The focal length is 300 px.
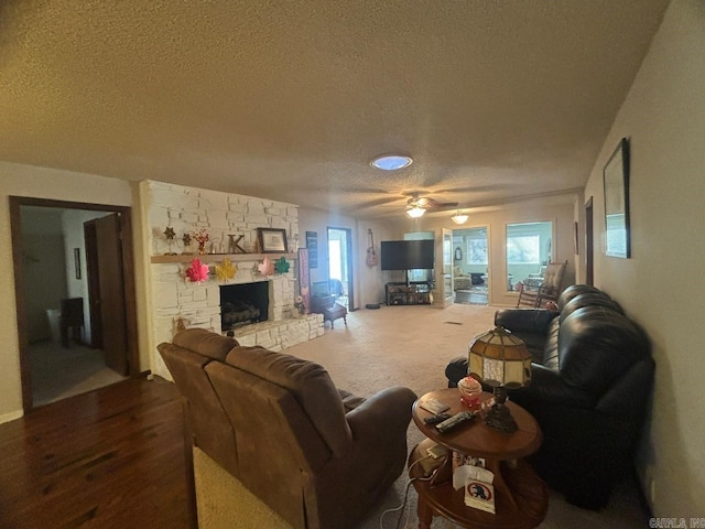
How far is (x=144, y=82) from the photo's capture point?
5.12 ft

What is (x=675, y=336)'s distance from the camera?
4.14ft

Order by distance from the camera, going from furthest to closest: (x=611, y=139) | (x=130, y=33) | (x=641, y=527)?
1. (x=611, y=139)
2. (x=641, y=527)
3. (x=130, y=33)

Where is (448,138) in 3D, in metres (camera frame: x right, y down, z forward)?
(0.78, -1.02, 2.46)

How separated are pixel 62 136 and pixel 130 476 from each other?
2.41m

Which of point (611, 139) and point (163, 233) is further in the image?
point (163, 233)

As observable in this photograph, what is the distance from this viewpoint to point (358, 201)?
511 cm

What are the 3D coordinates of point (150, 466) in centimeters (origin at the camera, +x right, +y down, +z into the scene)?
(-136, 136, 205)

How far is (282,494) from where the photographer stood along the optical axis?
1.43 metres

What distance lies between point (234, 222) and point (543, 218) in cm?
638

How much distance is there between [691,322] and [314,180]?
3260 mm

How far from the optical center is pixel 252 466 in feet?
5.14

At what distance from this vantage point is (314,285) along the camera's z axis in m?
5.98

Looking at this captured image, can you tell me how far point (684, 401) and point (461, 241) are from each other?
11.2 metres

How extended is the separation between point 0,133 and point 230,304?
2900mm

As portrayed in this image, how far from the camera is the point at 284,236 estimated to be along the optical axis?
502cm

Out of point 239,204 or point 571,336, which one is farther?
point 239,204

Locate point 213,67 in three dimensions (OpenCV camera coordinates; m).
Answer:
(-0.67, -0.95, 1.46)

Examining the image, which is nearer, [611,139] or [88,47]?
[88,47]

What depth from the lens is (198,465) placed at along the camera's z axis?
2.04 meters

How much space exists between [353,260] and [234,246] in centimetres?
357

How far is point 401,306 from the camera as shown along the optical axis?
7840 mm

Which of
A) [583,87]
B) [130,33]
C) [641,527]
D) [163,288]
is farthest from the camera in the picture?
[163,288]
